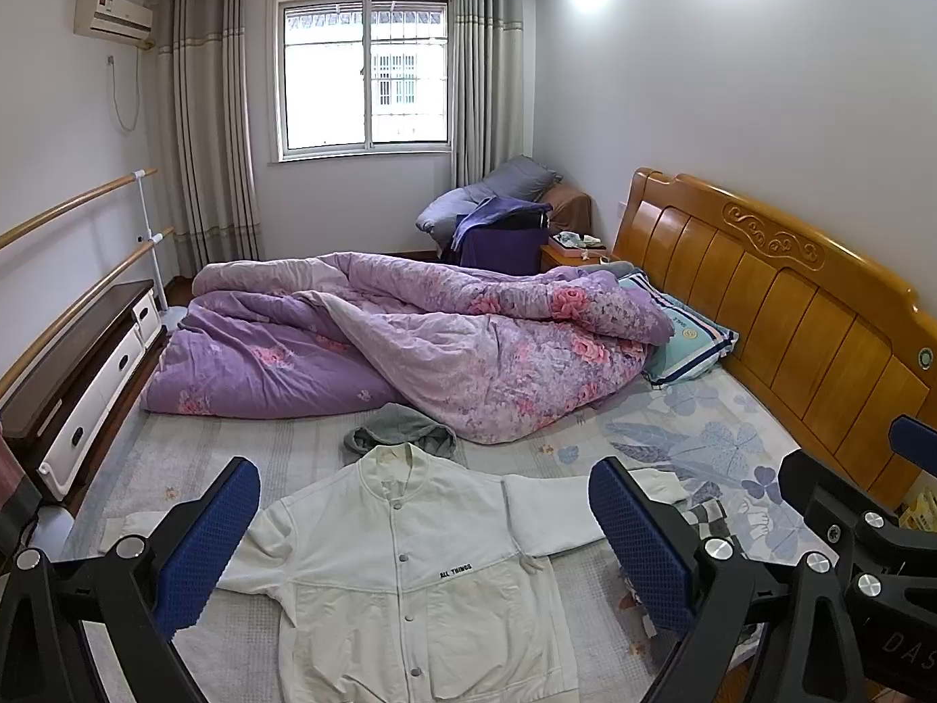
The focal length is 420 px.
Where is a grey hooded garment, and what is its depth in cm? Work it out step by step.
Pixel: (401, 433)
Edge pixels: (348, 431), (451, 431)
Apparent span = 451 − 348 = 103 px
Real span ≈ 24.0 cm
Depth = focal length × real span / apparent span = 420 × 24.0 / 103 = 97.9 cm
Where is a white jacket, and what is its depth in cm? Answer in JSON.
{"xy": [418, 605], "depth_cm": 61.0}
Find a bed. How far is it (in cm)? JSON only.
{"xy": [606, 672], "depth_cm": 46.9}
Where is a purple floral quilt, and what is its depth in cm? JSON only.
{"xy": [411, 342], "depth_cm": 107.0}
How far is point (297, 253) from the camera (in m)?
3.21
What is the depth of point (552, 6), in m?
2.13
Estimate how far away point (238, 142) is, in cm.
258.3
